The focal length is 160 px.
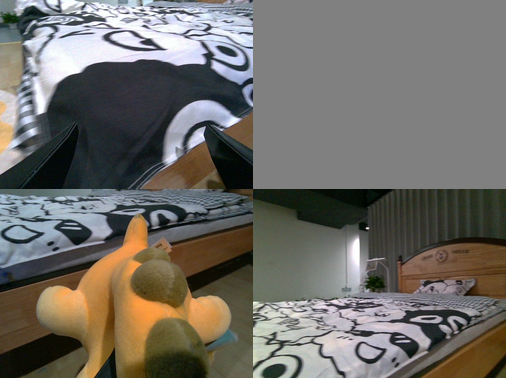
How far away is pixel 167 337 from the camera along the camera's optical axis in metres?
0.049

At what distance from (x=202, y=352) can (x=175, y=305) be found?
0.71 inches

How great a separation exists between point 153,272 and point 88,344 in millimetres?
89

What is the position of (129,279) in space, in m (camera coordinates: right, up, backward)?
(0.001, 0.003, -0.071)

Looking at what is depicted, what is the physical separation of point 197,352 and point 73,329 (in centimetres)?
9.8

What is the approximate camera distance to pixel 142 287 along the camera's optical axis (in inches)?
2.44

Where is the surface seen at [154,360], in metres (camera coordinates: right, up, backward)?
(0.009, -0.023, -0.048)

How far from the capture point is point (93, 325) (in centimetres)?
12.0

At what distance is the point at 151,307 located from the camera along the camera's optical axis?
0.195ft

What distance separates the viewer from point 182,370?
44 mm

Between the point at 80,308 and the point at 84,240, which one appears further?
the point at 84,240

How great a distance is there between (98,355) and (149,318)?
0.076m

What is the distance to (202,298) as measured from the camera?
0.424ft

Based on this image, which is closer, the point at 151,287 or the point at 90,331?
the point at 151,287

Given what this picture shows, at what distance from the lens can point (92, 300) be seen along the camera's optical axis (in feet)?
0.404

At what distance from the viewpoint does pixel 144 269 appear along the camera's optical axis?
0.062m

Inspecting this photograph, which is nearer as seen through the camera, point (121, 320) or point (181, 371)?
point (181, 371)

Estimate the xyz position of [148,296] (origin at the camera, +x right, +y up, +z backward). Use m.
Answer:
(0.009, -0.004, -0.061)

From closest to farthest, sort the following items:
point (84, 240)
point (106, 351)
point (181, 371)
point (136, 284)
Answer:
point (181, 371) → point (136, 284) → point (106, 351) → point (84, 240)

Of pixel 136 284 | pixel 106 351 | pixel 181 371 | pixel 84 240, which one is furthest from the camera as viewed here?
pixel 84 240

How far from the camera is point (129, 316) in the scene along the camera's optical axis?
0.063 meters

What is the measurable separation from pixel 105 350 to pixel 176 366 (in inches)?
3.13

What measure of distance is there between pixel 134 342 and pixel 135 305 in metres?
0.014
